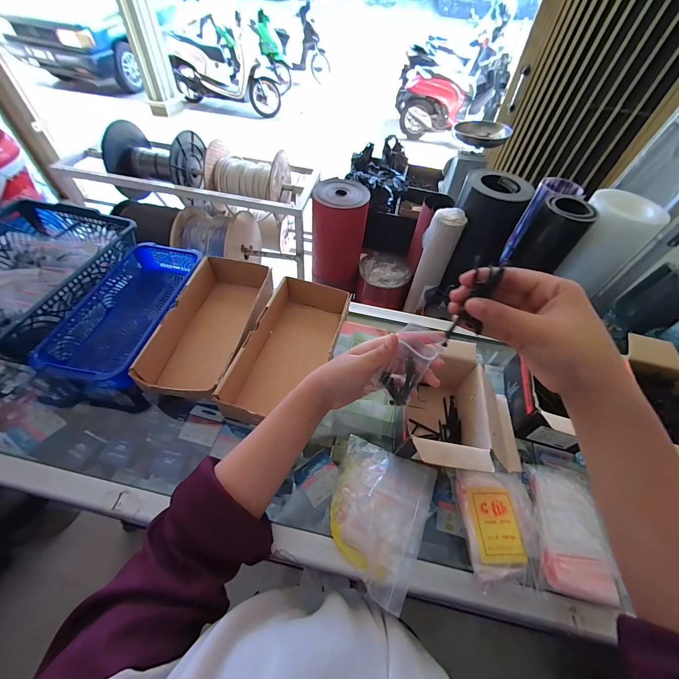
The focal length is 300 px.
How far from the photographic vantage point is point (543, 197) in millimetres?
1113

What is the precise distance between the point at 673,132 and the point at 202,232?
6.829 feet

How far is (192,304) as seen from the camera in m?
0.50

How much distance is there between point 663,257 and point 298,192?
63.04 inches

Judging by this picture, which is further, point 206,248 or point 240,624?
point 206,248

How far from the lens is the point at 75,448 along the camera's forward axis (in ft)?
1.73

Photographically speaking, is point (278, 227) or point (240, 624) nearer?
point (240, 624)

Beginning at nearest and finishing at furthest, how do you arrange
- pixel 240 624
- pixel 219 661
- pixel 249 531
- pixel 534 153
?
pixel 219 661
pixel 240 624
pixel 249 531
pixel 534 153

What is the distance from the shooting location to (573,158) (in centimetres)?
181.7

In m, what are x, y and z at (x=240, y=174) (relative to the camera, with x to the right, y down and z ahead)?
(-0.401, -0.670, 1.217)

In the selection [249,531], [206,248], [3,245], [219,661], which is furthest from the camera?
[206,248]

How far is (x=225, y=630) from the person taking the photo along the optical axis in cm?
22.0

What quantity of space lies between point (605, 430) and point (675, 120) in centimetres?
199.0

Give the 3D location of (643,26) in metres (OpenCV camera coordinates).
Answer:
(1.432, -1.475, 1.414)

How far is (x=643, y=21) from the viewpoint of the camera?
140.3 cm

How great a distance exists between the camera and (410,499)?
0.34m

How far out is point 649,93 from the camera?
5.101 ft

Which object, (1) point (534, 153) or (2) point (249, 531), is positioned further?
(1) point (534, 153)

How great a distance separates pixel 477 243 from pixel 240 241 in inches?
37.74

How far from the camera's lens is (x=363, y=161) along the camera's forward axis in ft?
5.58

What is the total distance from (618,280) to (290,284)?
1.69 m

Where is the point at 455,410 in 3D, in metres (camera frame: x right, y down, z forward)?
(0.165, 0.102, 0.429)

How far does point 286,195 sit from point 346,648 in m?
1.42
